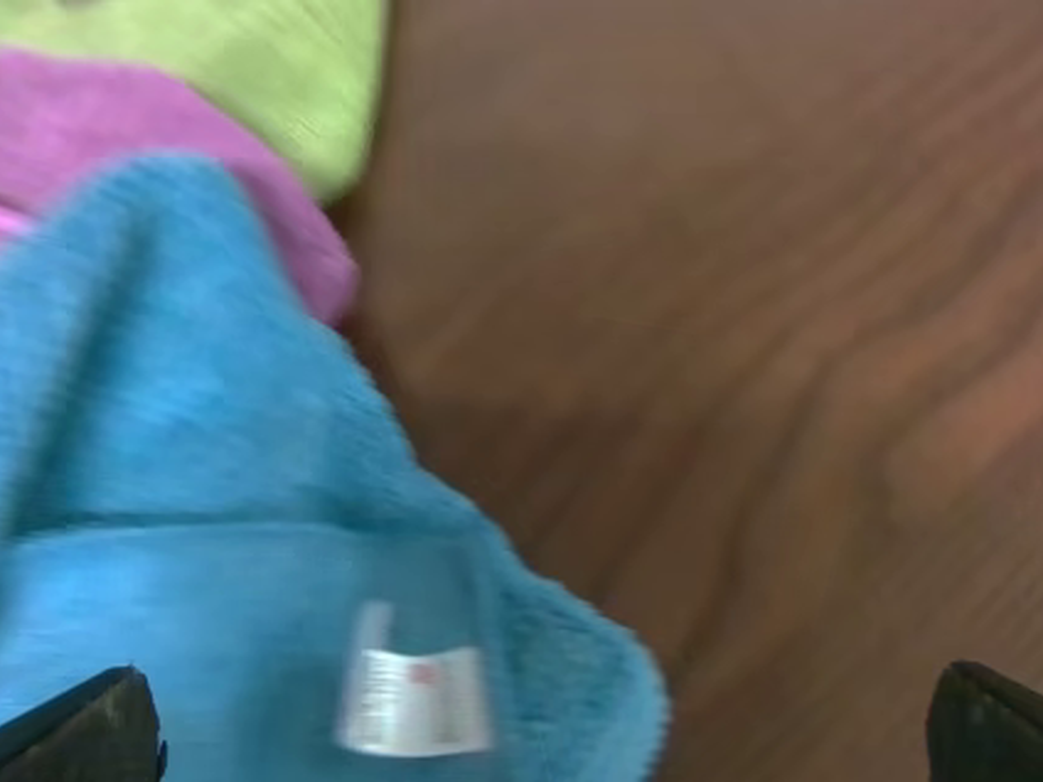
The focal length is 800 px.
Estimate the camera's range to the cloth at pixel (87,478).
0.157 meters

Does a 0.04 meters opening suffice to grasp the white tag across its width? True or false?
True

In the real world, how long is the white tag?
0.024 meters

